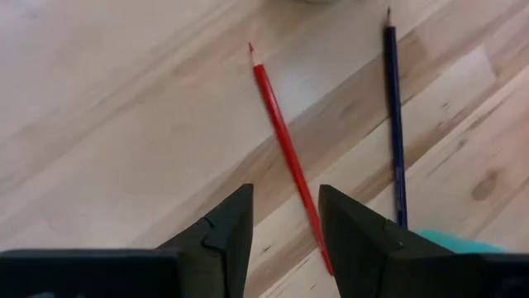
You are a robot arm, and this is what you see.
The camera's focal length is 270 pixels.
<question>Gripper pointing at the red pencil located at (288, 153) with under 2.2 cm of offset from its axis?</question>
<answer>yes</answer>
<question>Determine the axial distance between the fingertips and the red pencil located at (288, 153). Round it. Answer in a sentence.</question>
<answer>That'd be 8 cm.</answer>
